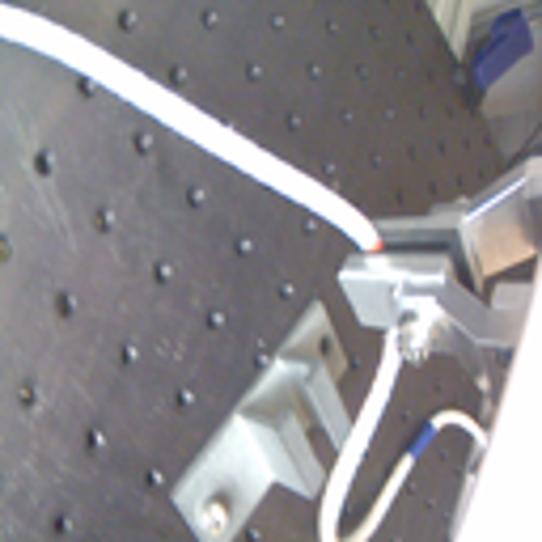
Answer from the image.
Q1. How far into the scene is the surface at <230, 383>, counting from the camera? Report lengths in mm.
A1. 168 mm.

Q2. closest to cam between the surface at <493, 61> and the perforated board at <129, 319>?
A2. The perforated board at <129, 319>.

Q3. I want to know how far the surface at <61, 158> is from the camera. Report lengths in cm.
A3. 13.2 cm.

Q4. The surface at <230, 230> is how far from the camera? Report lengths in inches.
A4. 6.7 in.

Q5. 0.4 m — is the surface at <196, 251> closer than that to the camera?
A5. Yep.

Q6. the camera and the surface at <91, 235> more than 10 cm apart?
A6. Yep.

